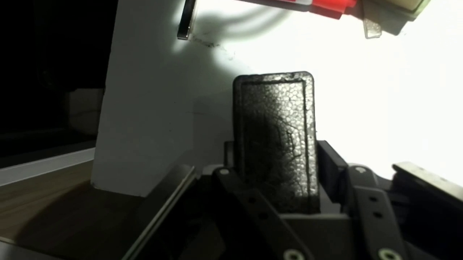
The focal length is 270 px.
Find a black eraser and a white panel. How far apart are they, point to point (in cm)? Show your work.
Black eraser: pixel (276, 144), depth ≈ 14.5 cm
White panel: pixel (380, 108), depth ≈ 18.3 cm
Gap across the image ≈ 8.1 cm
Depth gap = 18.3 − 14.5 = 3.8 cm
Distance = √(gap across the image² + depth gap²) = √(8.1² + 3.8²) = 8.9 cm
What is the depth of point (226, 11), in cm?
21.0
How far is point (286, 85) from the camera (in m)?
0.153
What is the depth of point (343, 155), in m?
0.188
